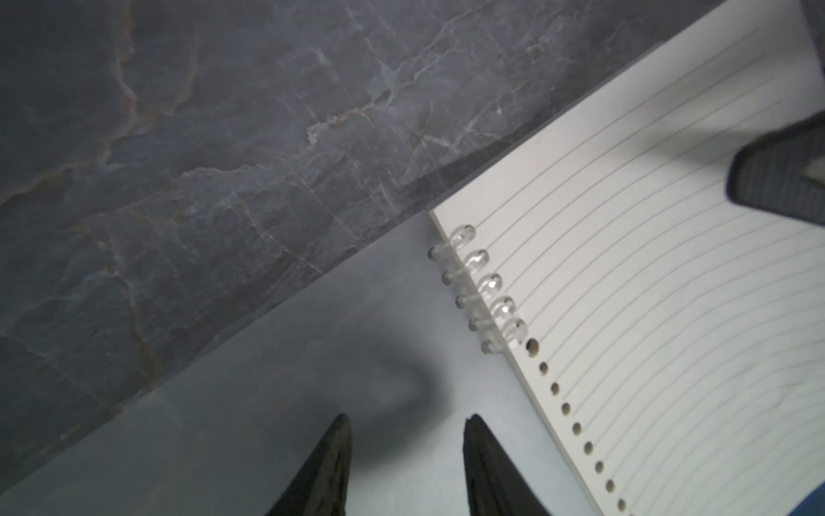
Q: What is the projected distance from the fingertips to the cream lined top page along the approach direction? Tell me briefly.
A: About 0.035 m.
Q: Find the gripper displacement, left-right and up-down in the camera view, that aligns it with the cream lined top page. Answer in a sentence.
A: Adjust 0.101 m right and 0.028 m up.
